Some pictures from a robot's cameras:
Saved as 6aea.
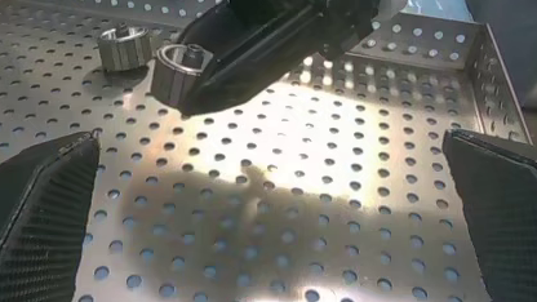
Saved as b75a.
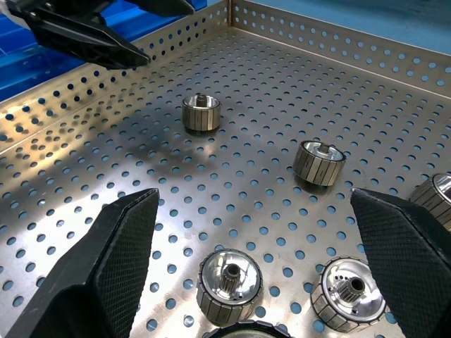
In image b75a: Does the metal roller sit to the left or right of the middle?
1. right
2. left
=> 1
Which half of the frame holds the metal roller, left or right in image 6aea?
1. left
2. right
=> 1
